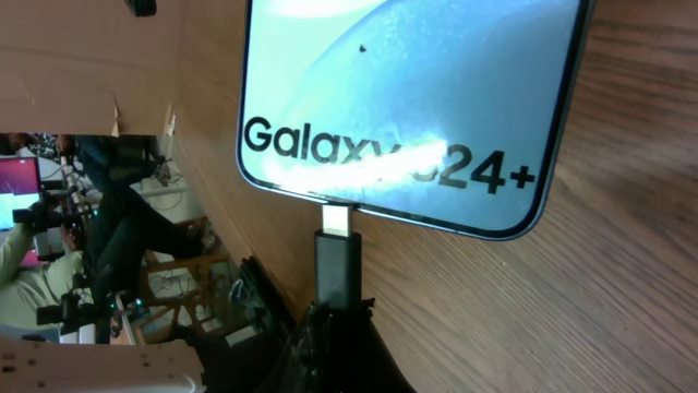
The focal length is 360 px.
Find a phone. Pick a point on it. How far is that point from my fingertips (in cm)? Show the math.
Where the fingertips would meet: at (345, 324), depth: about 9.5 cm
Phone: at (406, 94), depth: about 7.6 cm
Forward = object depth - fingertip depth = 7.6 - 9.5 = -1.9 cm
Right of the fingertips: about 1.3 cm
Down from the fingertips: about -5.6 cm
Straight-line distance = sqrt(forward^2 + right^2 + down^2) = sqrt((-1.9)^2 + 1.3^2 + (-5.6)^2) = 6.1 cm
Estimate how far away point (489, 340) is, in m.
0.291
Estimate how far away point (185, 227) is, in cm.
204.9
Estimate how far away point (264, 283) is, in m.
0.539
